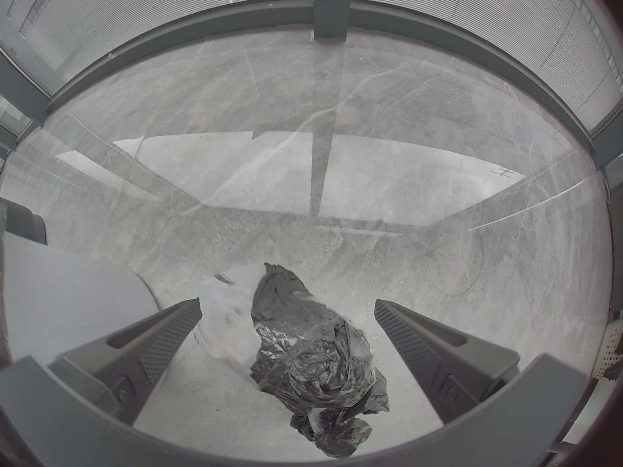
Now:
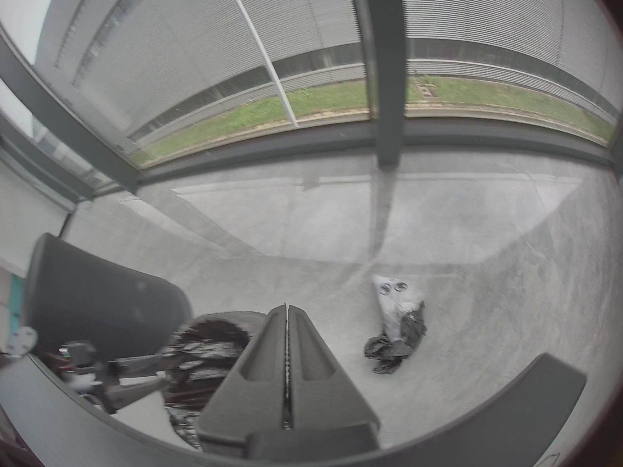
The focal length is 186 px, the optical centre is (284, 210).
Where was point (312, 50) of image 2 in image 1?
out of view
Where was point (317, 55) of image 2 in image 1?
out of view
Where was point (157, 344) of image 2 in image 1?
out of view
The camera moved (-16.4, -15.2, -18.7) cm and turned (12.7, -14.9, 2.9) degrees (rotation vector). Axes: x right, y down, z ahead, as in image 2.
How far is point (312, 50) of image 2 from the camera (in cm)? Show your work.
In image 1: out of view, so can't triangulate
Depth ≈ 38.7 cm
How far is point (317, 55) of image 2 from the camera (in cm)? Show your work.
In image 1: out of view, so can't triangulate
Depth ≈ 39.5 cm
